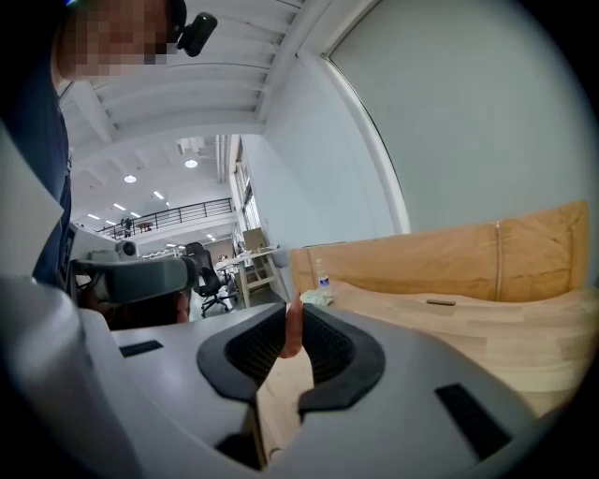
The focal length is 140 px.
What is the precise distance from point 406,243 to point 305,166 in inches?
38.34

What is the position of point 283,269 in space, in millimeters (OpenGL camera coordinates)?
(-187, -425, -1767)

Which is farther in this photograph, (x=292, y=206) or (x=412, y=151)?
(x=292, y=206)

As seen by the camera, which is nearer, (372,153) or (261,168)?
(372,153)

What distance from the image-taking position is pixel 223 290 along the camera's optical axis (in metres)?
2.629

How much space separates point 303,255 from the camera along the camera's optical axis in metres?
1.428

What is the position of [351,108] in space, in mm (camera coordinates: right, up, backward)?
(324, 773, -653)

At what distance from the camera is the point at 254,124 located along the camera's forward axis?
5.290 feet

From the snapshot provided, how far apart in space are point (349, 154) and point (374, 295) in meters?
0.800

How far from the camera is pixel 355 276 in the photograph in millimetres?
876

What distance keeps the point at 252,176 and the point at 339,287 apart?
8.881 ft

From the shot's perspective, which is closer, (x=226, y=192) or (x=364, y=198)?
(x=364, y=198)

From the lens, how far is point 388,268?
0.654 meters

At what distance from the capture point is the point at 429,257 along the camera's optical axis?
466 millimetres

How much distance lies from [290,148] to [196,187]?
6.901 m

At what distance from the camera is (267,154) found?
71.40 inches

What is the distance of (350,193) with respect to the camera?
2.706 ft
